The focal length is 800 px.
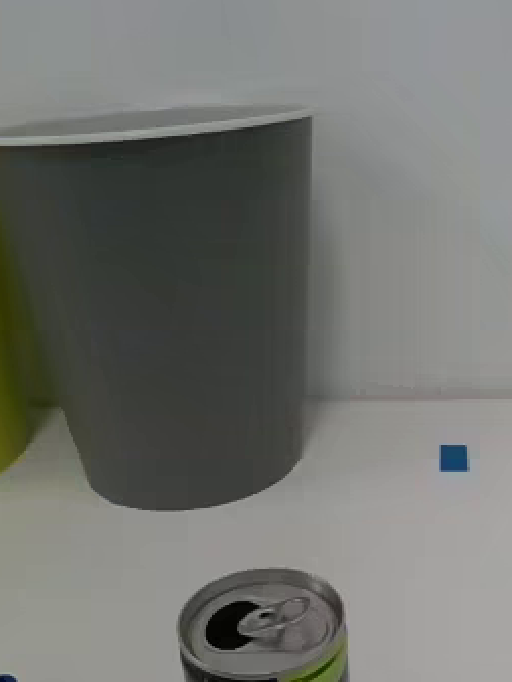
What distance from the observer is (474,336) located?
62.1 cm

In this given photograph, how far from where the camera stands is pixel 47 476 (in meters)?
0.570

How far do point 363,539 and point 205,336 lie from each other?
149 mm

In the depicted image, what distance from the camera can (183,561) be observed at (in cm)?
45.0

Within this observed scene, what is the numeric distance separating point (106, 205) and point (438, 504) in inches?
10.24

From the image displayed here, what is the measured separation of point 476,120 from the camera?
570mm

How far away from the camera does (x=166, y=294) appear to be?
0.453 meters

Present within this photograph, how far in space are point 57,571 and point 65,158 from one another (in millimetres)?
224

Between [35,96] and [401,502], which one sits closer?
[401,502]

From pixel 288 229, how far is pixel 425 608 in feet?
0.757

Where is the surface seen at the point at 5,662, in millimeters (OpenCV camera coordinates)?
(-124, 158, 379)

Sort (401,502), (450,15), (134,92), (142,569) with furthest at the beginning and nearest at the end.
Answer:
(134,92), (450,15), (401,502), (142,569)

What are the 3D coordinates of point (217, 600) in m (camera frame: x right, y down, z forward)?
(-0.013, 0.085, 0.253)

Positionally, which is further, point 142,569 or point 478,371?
point 478,371

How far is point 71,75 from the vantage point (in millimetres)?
604

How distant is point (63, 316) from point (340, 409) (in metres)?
0.250

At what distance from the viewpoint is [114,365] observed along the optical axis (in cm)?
47.3

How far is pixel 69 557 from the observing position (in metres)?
0.464

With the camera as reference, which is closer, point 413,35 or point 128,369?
point 128,369

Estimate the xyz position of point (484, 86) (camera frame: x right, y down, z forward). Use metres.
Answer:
(0.156, -0.171, 0.562)

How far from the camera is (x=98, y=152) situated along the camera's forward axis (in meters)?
0.416

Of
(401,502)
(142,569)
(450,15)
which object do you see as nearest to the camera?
(142,569)

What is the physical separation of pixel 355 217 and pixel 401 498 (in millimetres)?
221
